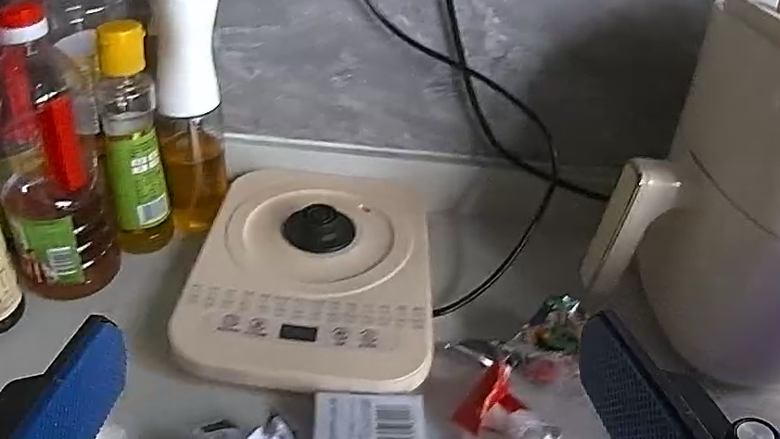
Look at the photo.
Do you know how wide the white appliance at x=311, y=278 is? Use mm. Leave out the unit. 170
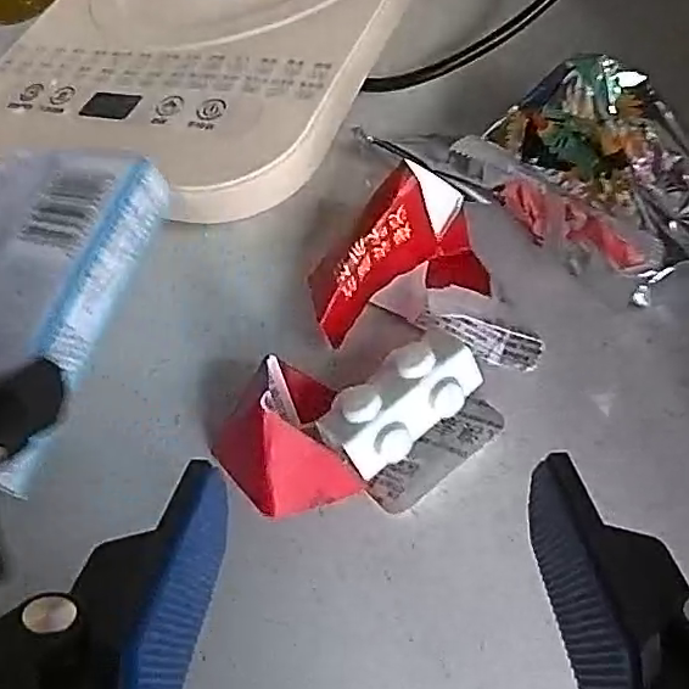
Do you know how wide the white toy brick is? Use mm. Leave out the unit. 19
